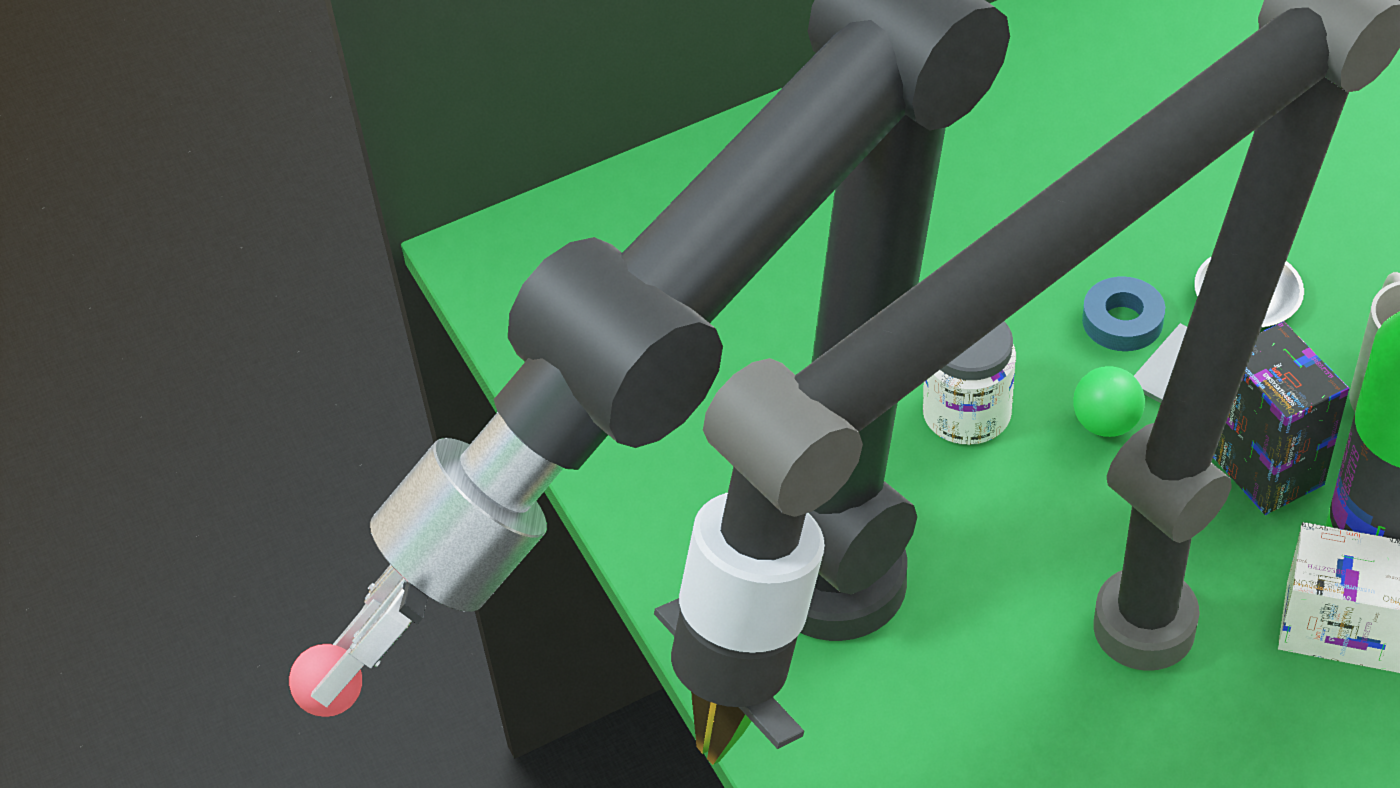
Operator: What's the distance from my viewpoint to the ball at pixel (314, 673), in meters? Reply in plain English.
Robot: 1.31 m, roughly.
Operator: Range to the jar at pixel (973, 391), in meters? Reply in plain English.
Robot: It's 1.76 m away.
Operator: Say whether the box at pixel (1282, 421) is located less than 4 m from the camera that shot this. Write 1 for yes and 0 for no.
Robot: 1
